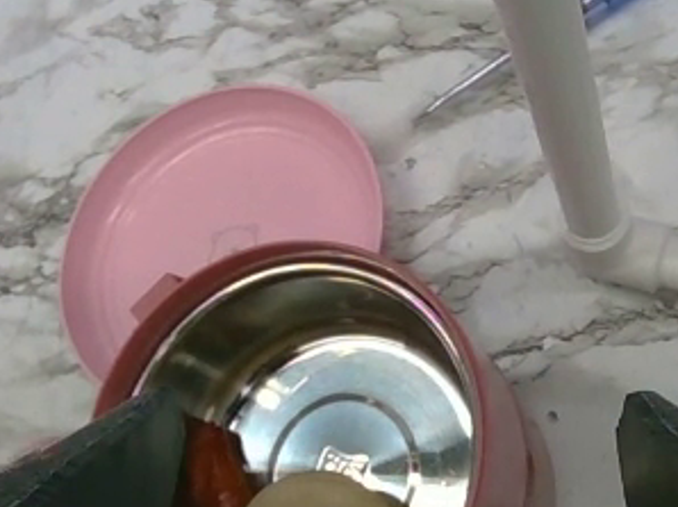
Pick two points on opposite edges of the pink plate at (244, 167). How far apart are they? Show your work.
Actual size ≈ 19.3 cm
Opposite edges: (61, 276), (361, 138)
Size in pixels = √((361 - 61)² + (276 - 138)²) = 330 px
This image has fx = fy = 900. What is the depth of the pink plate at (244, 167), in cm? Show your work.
Depth = focal length × actual size / size in pixels = 900 × 19.3 / 330 = 52.6 cm
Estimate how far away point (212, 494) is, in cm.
34.1
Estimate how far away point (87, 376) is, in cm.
52.1
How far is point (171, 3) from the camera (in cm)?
60.4
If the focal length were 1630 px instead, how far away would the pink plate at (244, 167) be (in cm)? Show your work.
Depth = focal length × actual size / size in pixels = 1630 × 19.3 / 330 = 95.3 cm
